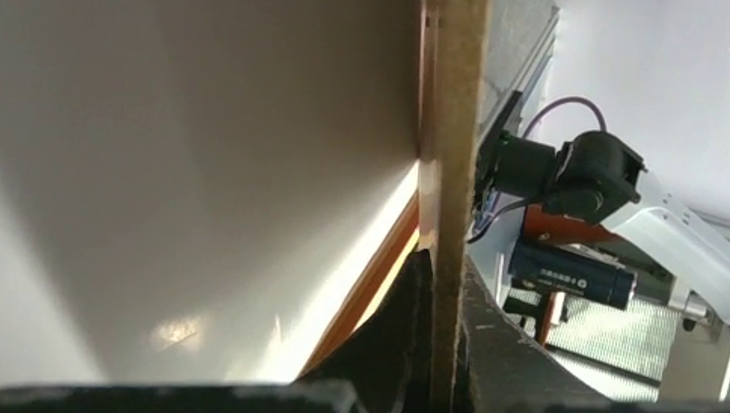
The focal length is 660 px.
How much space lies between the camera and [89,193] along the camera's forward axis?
196 mm

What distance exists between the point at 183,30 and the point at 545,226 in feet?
3.133

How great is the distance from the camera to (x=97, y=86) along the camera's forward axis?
18.6 cm

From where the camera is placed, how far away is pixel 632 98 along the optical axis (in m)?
0.899

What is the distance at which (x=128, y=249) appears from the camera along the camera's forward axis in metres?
0.219

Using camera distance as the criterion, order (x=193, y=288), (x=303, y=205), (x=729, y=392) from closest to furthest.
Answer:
1. (x=193, y=288)
2. (x=303, y=205)
3. (x=729, y=392)

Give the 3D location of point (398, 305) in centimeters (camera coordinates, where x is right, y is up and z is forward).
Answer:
(0.6, -1.6, 10.6)

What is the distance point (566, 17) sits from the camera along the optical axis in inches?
34.26

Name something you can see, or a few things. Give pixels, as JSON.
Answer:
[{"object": "frame rail", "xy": [380, 281]}]

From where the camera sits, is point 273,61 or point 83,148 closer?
point 83,148

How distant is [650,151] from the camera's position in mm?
934

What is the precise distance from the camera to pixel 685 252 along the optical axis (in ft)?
2.045

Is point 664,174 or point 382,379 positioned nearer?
point 382,379

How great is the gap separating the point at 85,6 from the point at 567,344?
162.39 inches

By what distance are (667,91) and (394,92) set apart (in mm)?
635

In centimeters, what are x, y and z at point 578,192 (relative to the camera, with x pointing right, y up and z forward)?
(20.9, 1.4, 61.8)

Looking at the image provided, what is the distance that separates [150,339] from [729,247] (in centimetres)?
59.4

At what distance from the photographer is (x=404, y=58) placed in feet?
1.255
